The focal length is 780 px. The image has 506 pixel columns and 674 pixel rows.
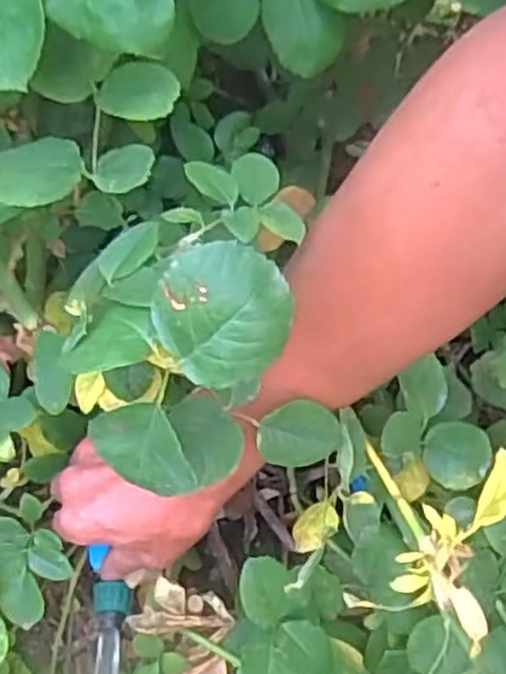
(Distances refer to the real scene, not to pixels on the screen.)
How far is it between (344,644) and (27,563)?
0.193 meters

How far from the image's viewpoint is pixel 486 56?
26.0cm

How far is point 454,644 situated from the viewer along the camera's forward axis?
392 mm

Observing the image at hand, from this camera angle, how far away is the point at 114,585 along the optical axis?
47.7 centimetres

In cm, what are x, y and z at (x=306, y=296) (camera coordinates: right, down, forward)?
(2.1, -1.4, 32.3)

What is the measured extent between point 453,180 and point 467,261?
0.105 ft

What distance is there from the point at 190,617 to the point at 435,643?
13.8 cm

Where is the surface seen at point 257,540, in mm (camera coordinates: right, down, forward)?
(3, 147, 540)

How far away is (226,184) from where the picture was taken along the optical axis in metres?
0.322

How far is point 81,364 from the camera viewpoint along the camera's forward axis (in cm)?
26.9

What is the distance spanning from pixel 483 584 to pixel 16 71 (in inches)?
12.92

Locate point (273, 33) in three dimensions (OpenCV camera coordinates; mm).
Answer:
(9, -136, 392)

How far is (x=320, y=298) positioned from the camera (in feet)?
1.040

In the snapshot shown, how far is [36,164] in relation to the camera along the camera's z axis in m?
0.319

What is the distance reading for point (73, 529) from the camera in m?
0.414

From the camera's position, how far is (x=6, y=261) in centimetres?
39.2

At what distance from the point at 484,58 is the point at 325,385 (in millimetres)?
139

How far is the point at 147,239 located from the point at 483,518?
19.1cm
